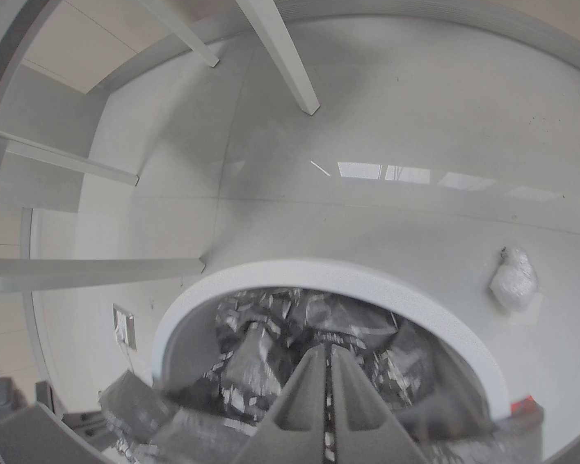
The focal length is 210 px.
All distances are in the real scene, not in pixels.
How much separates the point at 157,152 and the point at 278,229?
41.2 cm

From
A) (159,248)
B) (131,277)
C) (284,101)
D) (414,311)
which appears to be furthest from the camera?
(159,248)

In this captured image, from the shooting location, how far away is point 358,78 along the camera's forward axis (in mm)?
330

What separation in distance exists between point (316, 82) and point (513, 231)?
1.444ft

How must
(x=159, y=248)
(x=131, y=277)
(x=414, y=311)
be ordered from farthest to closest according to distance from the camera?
(x=159, y=248), (x=131, y=277), (x=414, y=311)

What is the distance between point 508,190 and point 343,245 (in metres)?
0.297

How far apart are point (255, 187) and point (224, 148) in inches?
4.64

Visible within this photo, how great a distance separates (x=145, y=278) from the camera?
0.960ft

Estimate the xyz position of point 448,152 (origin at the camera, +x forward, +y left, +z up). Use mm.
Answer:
(270, -250, 131)

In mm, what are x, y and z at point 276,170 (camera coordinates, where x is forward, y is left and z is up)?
(367, 25, 107)

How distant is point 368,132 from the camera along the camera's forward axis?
12.49 inches

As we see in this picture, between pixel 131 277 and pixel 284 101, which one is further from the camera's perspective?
pixel 284 101

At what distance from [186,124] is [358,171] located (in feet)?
1.390

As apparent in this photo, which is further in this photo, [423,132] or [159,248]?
[159,248]

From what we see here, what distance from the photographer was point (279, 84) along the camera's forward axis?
38.4 centimetres

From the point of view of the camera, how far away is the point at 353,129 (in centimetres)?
32.6

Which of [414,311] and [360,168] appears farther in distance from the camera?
[360,168]

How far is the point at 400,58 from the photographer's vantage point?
0.304m

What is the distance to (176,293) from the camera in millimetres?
428

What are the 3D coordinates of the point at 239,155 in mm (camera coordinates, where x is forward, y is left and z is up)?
(398, 99, 146)

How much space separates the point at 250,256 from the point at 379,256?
0.706 feet

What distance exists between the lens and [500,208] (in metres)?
0.236

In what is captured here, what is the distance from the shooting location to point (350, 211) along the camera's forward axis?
31.9 centimetres
